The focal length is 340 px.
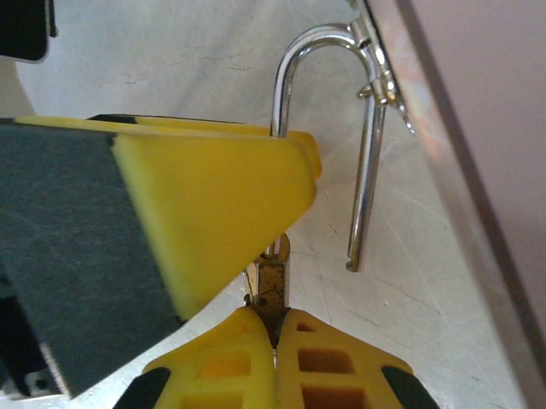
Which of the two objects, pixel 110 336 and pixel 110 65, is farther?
pixel 110 65

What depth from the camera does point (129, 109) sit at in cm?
18.7

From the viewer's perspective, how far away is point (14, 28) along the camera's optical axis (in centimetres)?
10.2

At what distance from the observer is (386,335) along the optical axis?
12.5 cm

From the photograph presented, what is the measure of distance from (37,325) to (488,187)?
12.1cm

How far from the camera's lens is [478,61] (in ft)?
0.344

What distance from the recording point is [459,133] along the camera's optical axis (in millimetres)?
109

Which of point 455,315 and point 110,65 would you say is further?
point 110,65

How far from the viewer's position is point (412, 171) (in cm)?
11.7

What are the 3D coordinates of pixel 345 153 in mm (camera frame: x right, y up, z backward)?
(29, 20, -128)

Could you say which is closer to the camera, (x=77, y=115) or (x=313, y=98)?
(x=313, y=98)

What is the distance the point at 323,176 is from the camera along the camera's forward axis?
0.437ft

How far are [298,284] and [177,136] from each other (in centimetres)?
10.0

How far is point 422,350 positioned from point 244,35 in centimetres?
14.5

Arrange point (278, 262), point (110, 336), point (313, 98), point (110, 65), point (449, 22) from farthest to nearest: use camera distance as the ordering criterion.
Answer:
1. point (110, 65)
2. point (313, 98)
3. point (449, 22)
4. point (278, 262)
5. point (110, 336)

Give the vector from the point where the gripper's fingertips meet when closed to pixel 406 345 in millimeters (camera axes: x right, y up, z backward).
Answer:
(49, -16, -29)

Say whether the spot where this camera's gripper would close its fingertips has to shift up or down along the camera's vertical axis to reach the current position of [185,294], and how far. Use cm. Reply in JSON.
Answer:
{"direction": "up", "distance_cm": 1.9}

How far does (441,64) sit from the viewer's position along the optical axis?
0.110 meters

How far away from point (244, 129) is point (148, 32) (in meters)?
0.107

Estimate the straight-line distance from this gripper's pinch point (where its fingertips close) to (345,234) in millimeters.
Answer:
53

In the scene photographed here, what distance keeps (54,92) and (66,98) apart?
0.58 inches

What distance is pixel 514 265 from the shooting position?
0.104 m

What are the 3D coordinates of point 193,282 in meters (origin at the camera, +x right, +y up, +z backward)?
(-0.014, -0.014, -0.060)

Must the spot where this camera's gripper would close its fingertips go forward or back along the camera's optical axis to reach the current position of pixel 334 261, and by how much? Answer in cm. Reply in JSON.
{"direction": "forward", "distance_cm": 4.0}

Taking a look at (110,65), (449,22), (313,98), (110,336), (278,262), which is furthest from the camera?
(110,65)

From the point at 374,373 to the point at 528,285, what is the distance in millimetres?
74

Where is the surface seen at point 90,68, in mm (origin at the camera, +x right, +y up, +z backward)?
(-109, 83, -202)
